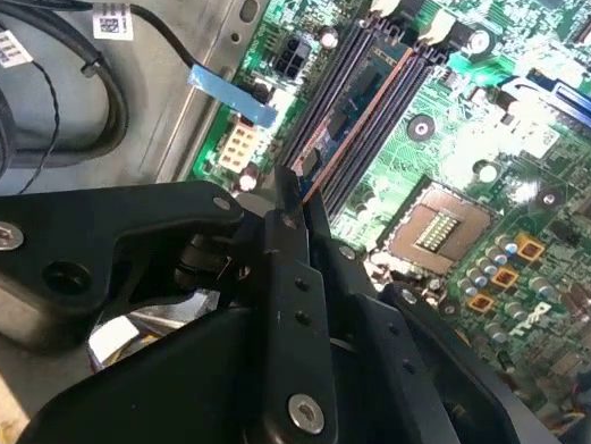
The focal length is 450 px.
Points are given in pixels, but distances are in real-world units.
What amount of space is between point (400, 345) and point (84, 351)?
0.057 meters

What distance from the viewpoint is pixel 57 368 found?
0.213 ft

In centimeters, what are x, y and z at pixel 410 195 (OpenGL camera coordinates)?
(5.3, 1.2, -21.0)

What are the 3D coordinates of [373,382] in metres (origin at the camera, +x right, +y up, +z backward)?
(0.014, -0.028, -0.081)

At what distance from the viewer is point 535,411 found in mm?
250

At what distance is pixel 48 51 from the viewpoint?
0.178m

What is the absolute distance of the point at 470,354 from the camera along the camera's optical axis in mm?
105

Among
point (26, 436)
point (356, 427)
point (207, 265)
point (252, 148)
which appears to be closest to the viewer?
point (26, 436)

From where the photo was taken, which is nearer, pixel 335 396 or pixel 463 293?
pixel 335 396

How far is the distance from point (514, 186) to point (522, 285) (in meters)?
0.061

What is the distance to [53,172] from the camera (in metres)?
0.206

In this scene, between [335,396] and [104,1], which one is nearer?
[335,396]

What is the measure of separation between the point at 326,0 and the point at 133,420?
0.156m

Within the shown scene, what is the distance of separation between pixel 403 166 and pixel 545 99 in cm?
6.0

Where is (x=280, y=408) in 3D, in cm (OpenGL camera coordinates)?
(-0.2, -2.6, -6.2)

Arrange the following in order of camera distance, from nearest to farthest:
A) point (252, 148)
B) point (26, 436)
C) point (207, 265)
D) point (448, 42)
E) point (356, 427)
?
point (26, 436) → point (356, 427) → point (207, 265) → point (448, 42) → point (252, 148)

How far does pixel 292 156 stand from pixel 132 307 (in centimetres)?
10.9

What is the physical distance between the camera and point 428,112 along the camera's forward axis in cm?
19.1

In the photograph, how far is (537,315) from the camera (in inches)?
10.00

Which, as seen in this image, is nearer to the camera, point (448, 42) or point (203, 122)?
point (448, 42)

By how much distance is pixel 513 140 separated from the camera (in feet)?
0.656

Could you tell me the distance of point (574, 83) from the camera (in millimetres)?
188

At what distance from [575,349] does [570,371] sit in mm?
13
